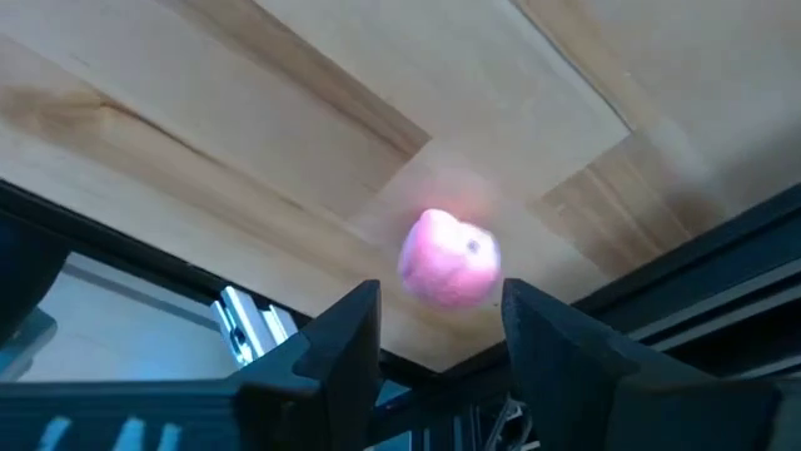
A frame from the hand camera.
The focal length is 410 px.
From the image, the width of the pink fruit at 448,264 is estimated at 31 mm.
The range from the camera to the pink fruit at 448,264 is 121 mm.
